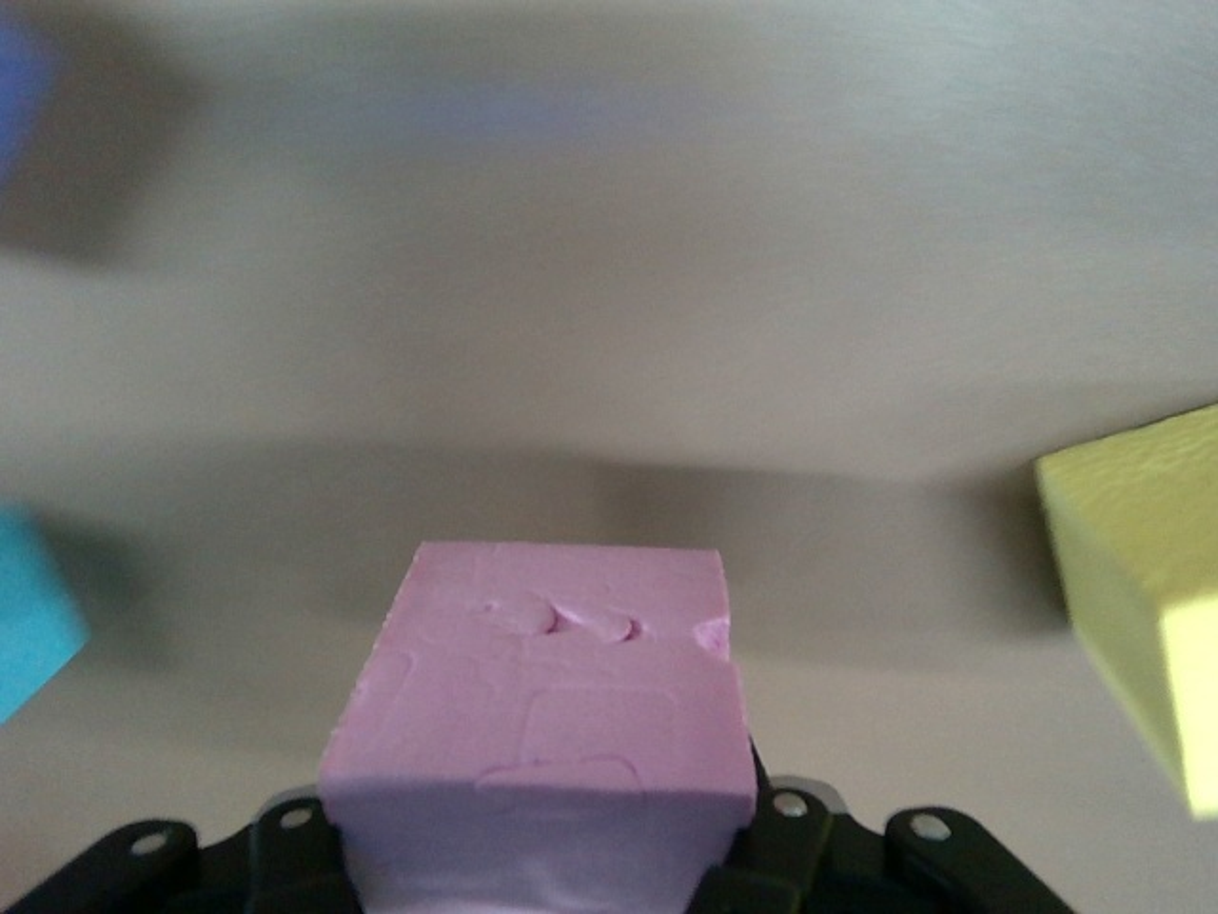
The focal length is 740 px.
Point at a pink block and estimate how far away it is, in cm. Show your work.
Position in the image: (539, 747)
Edge pixels: (338, 726), (745, 729)
Apparent span = sqrt((745 - 338)^2 + (729 - 726)^2) = 407 px
True span ≈ 6.0 cm
Distance from the camera = focal length * true span / apparent span = 740 * 6.0 / 407 = 10.9 cm
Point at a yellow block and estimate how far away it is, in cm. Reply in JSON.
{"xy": [1131, 496], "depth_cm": 16.4}
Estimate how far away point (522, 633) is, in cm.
12.6
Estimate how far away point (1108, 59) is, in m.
0.143
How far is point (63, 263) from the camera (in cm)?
18.6
